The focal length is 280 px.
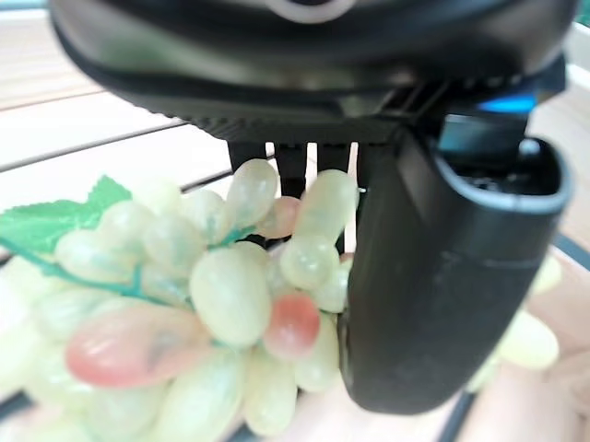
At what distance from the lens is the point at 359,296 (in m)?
0.081

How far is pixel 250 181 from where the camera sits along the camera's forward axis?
0.105m

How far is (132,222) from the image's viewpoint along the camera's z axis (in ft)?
0.330

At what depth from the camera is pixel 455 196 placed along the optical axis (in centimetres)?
5.2

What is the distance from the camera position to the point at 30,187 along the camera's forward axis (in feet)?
0.537

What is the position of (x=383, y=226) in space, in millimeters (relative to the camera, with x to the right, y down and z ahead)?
(18, -1, 68)

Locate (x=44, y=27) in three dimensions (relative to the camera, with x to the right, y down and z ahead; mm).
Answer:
(-202, -155, 210)

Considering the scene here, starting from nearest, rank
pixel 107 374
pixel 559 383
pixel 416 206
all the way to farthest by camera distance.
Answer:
pixel 416 206 → pixel 107 374 → pixel 559 383

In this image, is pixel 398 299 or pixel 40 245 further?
pixel 40 245

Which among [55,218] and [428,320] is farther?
[55,218]

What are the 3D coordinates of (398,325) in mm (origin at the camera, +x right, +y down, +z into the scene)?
(23, 24, 70)

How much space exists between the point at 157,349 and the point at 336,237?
7.1 cm

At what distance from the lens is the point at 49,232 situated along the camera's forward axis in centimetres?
10.6

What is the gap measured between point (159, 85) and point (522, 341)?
14.5 cm

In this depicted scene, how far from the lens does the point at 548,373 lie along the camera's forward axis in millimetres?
166

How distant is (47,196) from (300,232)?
159 millimetres

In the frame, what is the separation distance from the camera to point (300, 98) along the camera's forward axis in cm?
5.4

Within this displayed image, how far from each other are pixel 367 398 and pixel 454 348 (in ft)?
0.130

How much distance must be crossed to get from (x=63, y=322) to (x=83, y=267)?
0.019m

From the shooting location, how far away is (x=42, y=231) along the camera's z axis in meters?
0.107

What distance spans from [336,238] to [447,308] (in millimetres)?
47

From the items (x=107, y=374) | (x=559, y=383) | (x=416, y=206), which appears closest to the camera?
(x=416, y=206)

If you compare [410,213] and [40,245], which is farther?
[40,245]
